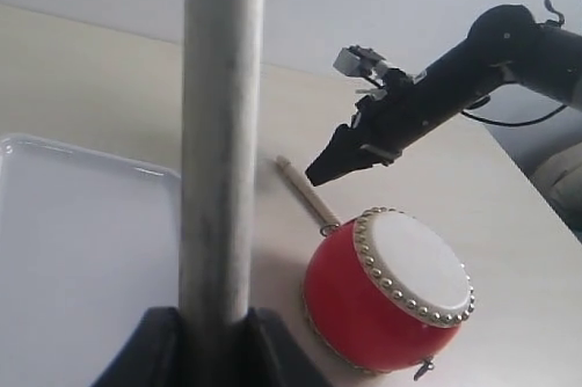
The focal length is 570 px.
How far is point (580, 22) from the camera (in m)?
0.965
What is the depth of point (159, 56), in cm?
73.5
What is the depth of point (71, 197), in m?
0.512
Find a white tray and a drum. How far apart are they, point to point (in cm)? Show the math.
White tray: pixel (72, 252), depth ≈ 47.2 cm
Drum: pixel (387, 287), depth ≈ 46.6 cm
Offset in the image plane ≈ 26.0 cm
Depth offset = 47.2 - 46.6 = 0.6 cm
Straight-line distance = sqrt(offset in the image plane^2 + depth offset^2) = sqrt(26.0^2 + 0.6^2) = 26.0 cm
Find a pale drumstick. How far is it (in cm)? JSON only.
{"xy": [289, 172], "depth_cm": 68.4}
